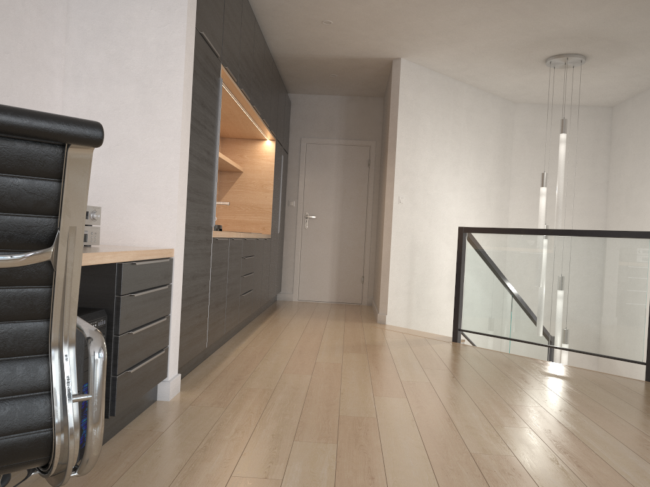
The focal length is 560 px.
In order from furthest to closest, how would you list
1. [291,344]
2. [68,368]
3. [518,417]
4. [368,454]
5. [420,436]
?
[291,344] > [518,417] > [420,436] > [368,454] > [68,368]

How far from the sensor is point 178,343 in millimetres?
2898

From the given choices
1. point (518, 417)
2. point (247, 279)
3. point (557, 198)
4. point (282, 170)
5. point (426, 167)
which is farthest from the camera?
point (282, 170)

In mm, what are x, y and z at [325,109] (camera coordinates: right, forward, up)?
(12, 7307, 1743)

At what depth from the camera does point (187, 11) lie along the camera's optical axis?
9.06 ft

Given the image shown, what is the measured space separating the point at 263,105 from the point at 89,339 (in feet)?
14.6

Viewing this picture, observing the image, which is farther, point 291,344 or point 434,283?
point 434,283

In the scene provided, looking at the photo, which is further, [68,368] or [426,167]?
[426,167]

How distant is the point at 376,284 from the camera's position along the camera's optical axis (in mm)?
6701

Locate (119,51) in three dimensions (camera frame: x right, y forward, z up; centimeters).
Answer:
(-101, 277, 95)

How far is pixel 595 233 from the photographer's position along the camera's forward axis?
159 inches

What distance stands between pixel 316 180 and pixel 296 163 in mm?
341

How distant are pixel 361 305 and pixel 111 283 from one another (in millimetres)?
5259

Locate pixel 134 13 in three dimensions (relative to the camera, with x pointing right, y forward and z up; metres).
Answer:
(-0.93, 2.77, 1.13)

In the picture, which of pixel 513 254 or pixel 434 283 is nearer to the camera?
pixel 513 254

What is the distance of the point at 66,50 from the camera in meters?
2.78

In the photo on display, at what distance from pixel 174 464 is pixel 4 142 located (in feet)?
5.10

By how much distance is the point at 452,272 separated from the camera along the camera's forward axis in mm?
6431

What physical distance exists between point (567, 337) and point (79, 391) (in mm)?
3467

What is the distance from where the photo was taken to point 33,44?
2.51m

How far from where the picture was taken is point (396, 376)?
352 cm

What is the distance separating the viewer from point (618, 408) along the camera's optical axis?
3.06 meters

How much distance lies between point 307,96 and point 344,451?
579cm
